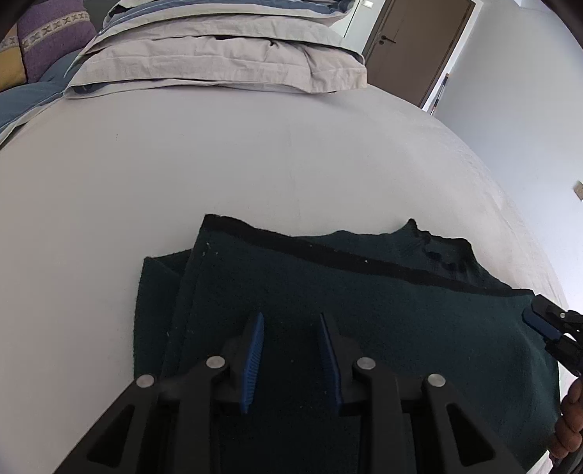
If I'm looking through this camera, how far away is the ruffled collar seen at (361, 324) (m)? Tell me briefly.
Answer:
This photo doesn't show any ruffled collar.
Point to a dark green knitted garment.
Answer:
(386, 298)
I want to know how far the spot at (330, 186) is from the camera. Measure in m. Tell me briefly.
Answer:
It's 0.245 metres away.
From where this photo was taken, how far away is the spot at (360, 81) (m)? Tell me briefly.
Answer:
The camera is 0.422 metres from the spot at (360, 81).
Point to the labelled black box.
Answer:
I'd need a view that shows the labelled black box, and this one doesn't.
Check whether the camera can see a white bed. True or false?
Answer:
true
